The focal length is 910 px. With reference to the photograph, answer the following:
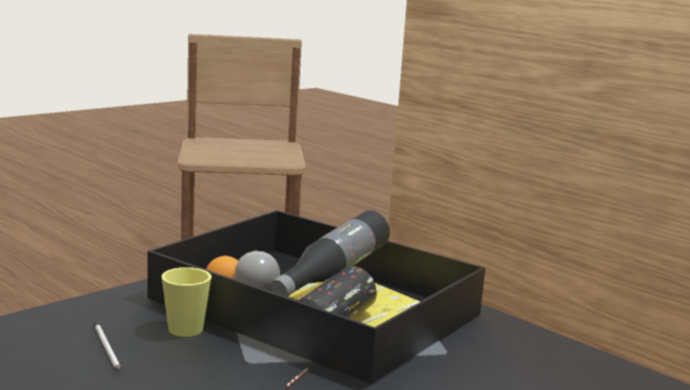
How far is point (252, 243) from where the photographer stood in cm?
152.0

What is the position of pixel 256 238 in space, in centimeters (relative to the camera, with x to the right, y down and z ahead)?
(-14.9, 7.3, 152.6)

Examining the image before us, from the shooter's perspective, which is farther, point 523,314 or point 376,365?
point 523,314

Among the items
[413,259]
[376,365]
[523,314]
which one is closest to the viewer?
[376,365]

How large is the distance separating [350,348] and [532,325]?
1.123 feet

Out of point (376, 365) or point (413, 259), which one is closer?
point (376, 365)

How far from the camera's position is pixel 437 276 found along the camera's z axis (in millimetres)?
1395

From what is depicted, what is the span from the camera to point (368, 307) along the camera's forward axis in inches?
50.37

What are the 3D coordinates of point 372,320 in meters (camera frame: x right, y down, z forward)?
(0.038, 0.177, 1.279)

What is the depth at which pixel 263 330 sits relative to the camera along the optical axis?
1.219 m

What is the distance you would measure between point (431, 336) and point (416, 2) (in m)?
0.728

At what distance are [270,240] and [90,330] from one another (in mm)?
408

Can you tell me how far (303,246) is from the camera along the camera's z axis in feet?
5.047

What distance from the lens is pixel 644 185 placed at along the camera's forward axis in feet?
4.743

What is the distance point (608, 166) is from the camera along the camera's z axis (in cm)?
148.4

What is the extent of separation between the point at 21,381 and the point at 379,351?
0.434 meters

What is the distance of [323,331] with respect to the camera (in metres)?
1.158
